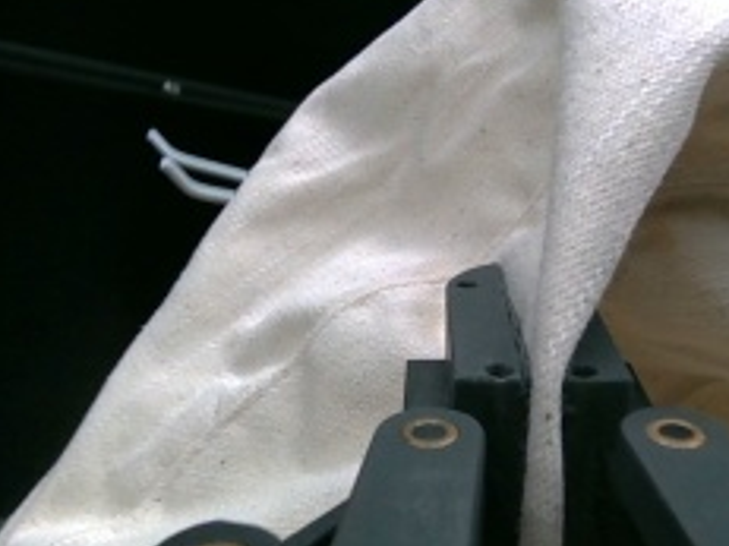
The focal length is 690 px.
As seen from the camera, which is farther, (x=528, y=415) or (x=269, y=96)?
(x=269, y=96)

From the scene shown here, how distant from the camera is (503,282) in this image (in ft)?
0.386

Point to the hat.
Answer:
[667, 219]

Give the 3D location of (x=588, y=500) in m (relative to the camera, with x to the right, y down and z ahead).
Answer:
(0.026, 0.027, 0.078)

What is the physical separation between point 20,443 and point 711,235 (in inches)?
48.59

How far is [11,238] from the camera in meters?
1.062

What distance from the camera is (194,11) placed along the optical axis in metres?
1.079

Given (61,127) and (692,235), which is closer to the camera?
(692,235)

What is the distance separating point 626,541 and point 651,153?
0.048 m

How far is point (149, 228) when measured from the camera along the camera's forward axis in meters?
1.177

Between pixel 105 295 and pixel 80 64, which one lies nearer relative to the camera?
pixel 80 64

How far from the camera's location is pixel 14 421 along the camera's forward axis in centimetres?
115.1

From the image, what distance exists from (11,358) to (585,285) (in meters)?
1.182

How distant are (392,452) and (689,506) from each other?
28mm

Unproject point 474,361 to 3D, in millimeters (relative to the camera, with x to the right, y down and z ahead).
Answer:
(14, 11, 83)

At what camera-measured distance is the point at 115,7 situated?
1015 mm

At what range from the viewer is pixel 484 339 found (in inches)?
3.48

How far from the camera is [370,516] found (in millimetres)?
59
